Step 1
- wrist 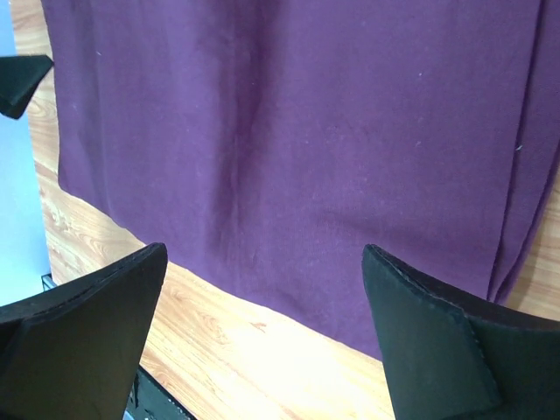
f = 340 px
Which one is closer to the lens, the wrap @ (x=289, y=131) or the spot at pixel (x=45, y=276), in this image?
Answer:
That would be the wrap @ (x=289, y=131).
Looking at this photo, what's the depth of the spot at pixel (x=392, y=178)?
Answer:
219 mm from the camera.
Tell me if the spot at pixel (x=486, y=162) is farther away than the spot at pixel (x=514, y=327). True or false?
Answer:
true
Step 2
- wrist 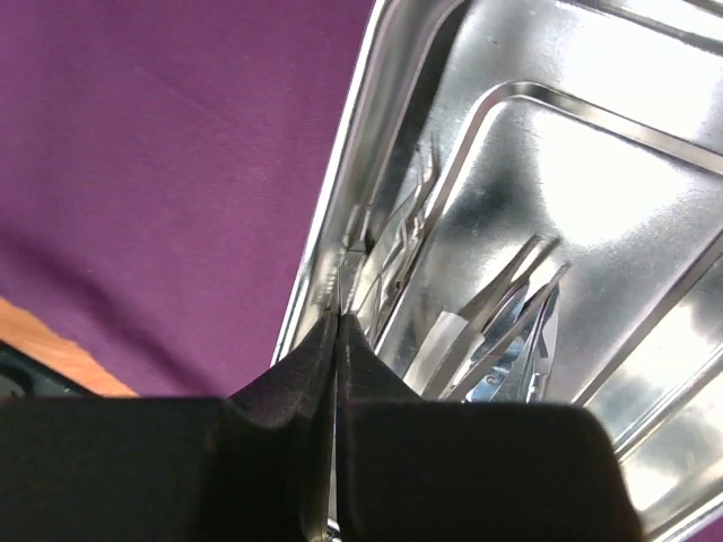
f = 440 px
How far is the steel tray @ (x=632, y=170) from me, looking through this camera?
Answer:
It's about 143 mm away.
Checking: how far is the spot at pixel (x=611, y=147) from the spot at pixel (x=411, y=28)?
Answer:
~75 mm
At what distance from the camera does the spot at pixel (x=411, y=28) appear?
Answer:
The spot at pixel (x=411, y=28) sits about 135 mm away.
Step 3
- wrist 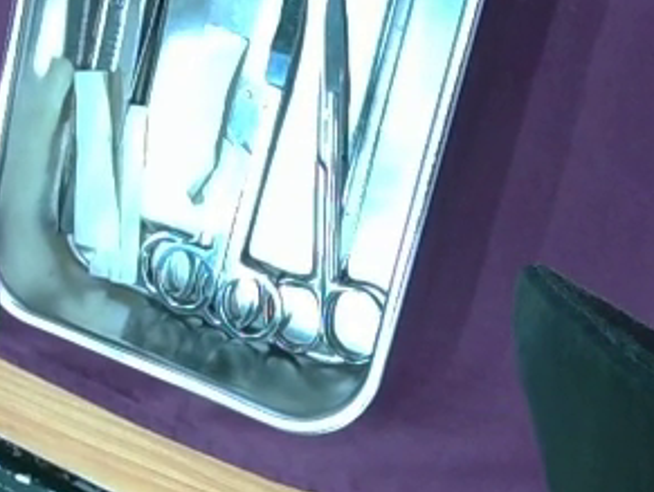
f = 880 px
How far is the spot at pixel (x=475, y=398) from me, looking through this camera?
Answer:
I'd say 309 mm.
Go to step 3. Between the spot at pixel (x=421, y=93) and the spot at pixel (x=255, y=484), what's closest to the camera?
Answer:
Going with the spot at pixel (x=421, y=93).
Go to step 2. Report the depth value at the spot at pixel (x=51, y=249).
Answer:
It's 253 mm away.
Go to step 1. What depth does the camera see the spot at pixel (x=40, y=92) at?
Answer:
Close to 566 mm.
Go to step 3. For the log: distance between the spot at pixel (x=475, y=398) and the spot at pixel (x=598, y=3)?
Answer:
Looks like 138 mm.
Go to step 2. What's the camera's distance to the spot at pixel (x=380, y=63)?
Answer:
126 mm.
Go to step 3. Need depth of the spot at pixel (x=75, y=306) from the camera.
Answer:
Depth: 332 mm.
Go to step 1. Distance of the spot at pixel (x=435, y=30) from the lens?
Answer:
187 mm from the camera.
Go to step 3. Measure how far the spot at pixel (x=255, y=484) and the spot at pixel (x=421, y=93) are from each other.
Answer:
roughly 168 mm
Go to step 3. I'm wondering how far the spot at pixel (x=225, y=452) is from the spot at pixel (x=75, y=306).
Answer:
Close to 79 mm.
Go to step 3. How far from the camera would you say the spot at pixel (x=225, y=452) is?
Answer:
329 mm, roughly.
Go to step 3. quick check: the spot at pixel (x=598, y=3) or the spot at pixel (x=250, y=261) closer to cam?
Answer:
The spot at pixel (x=598, y=3) is closest.
